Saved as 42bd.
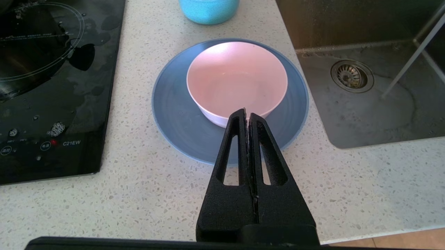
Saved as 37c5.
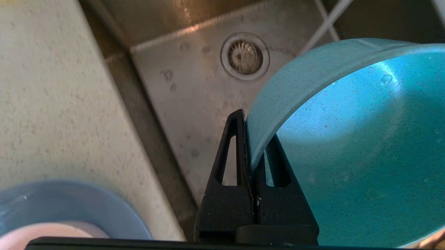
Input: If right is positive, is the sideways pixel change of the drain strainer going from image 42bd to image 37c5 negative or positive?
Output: negative
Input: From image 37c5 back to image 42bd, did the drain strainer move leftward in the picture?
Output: no
